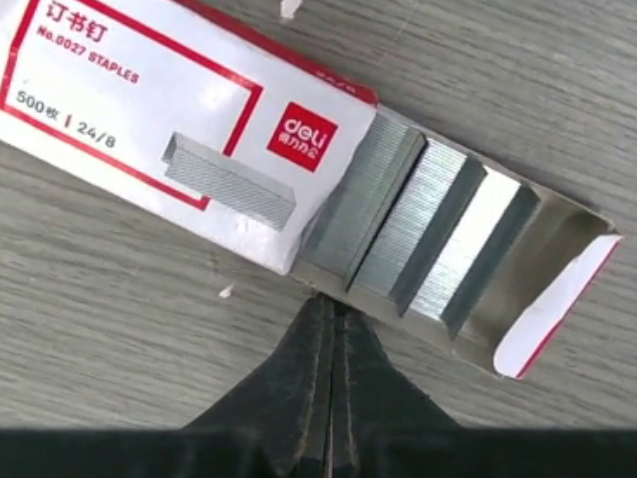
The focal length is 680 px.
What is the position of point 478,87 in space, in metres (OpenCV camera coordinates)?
(0.031, -0.030, 0.132)

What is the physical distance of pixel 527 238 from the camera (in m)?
0.138

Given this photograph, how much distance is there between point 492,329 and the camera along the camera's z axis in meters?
0.141

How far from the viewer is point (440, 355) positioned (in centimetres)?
15.4

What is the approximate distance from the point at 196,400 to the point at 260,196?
0.196 feet

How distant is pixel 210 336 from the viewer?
6.11 inches

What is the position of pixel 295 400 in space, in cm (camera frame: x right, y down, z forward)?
(-0.3, 2.2, 9.0)

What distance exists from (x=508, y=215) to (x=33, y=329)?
0.357ft

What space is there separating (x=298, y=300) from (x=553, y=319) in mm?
54

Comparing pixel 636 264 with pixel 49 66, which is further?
pixel 636 264

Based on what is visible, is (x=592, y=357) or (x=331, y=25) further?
(x=592, y=357)

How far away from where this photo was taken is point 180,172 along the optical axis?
0.419 ft

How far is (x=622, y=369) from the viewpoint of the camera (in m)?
0.153

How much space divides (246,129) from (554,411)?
0.098m

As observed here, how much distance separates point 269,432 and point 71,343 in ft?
0.305

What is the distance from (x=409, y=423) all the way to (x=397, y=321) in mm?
67

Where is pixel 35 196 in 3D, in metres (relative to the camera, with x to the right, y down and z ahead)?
(-0.060, -0.009, 0.145)

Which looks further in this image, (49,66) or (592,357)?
(592,357)

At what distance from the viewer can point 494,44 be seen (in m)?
0.128

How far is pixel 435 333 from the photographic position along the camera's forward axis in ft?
0.486

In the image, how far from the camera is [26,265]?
0.496 feet
